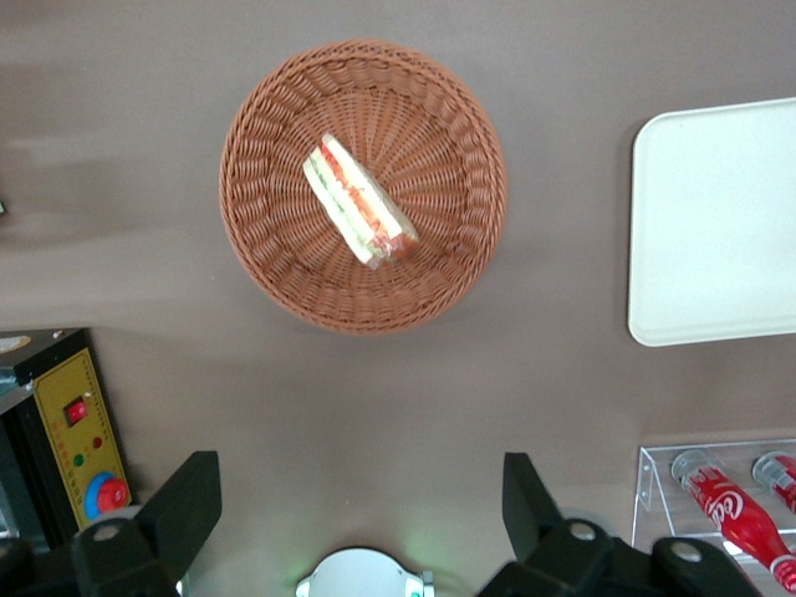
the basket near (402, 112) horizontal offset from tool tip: Right by 15 mm.
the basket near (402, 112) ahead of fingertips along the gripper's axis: 377 mm.
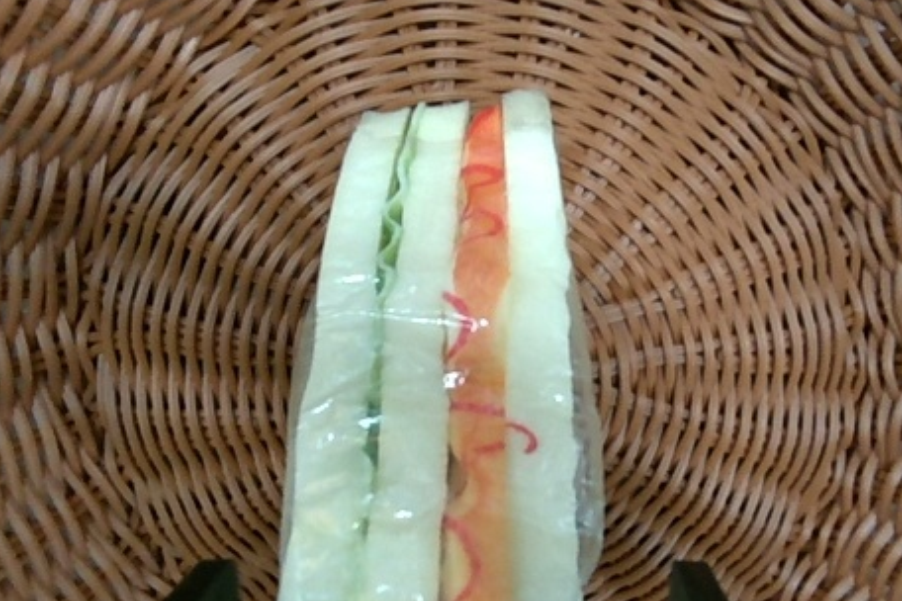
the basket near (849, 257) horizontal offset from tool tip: Right by 105 mm.
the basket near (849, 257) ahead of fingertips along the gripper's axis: 61 mm.
